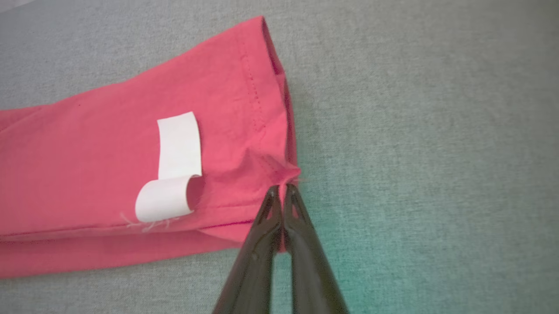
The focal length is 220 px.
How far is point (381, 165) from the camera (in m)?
0.132
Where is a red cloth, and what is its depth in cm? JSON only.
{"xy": [80, 142], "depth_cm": 14.5}
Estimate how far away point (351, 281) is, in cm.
12.1
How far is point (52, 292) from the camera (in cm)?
13.8
